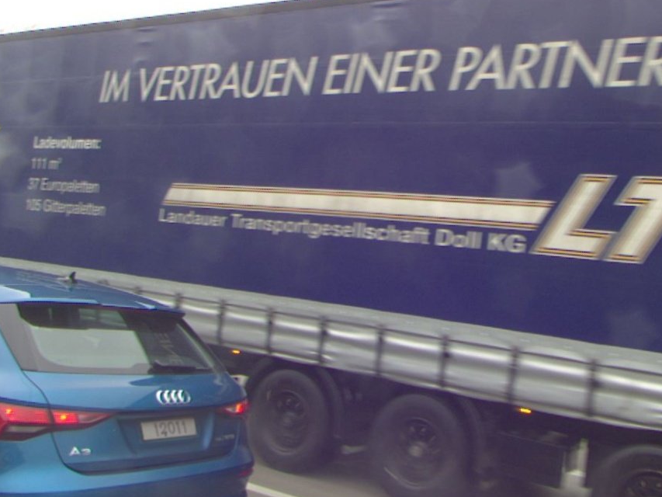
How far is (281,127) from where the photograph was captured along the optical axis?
6994mm

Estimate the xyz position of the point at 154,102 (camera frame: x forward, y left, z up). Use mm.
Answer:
(8045, 1781, 1402)

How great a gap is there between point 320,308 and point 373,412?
3.55 metres

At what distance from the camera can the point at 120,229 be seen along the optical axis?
26.5 feet

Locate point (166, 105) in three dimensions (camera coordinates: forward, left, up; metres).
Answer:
(7.88, 1.62, 1.36)

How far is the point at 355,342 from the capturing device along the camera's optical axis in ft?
10.8

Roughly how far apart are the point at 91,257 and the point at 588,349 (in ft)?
17.8

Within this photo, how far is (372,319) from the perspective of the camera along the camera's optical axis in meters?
6.13

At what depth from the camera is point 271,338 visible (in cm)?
285

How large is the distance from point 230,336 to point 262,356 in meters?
0.14

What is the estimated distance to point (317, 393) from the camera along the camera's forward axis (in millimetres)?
3256

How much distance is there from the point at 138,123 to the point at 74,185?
1.12 meters

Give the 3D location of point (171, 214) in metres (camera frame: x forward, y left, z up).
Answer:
(7.64, 1.54, 0.31)

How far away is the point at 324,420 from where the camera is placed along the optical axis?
9.25 feet

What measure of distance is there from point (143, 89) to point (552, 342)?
4953mm

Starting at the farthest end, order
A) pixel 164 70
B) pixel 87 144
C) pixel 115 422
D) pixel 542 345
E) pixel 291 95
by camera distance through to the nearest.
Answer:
1. pixel 87 144
2. pixel 164 70
3. pixel 291 95
4. pixel 542 345
5. pixel 115 422

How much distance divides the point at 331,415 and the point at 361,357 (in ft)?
2.40

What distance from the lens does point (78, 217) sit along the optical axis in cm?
840

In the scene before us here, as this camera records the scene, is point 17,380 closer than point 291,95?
Yes

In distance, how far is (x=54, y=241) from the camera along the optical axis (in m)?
8.73

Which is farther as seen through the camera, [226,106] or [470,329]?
[226,106]

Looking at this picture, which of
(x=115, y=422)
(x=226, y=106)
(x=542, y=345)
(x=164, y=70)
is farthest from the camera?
(x=164, y=70)

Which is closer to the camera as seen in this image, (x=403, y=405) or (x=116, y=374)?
(x=116, y=374)
